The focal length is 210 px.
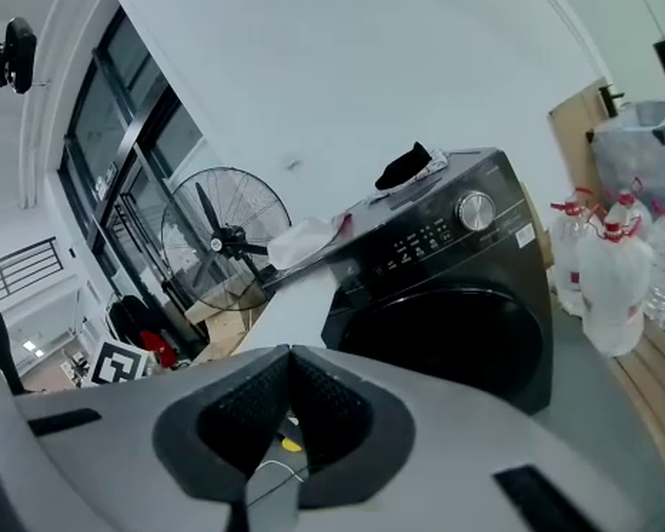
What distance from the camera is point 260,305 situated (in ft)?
5.174

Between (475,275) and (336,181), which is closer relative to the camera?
(475,275)

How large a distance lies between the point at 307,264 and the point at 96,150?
4.128m

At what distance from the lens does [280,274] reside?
1.758ft

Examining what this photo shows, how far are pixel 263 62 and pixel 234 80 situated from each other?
0.699 ft

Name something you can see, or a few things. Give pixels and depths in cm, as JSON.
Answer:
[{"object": "drawer", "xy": [298, 294], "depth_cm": 47.0}, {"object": "washing machine", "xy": [460, 301], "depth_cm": 37.6}]

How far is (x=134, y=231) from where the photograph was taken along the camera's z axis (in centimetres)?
205.2

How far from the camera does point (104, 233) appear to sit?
2217mm

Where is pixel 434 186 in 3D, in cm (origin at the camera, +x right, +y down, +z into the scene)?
(19.2, -14.1, 37.4)

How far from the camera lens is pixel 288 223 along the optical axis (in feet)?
3.293

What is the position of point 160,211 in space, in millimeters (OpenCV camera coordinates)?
(-1947, -596, 1920)

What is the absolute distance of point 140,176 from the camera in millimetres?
1759

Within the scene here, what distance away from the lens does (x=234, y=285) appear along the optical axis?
4.869 ft

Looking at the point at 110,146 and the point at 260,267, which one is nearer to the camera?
the point at 260,267

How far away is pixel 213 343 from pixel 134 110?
278.7 cm

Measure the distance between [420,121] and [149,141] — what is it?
259.7 centimetres

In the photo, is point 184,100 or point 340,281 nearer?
point 340,281

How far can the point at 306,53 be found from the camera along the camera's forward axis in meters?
0.814
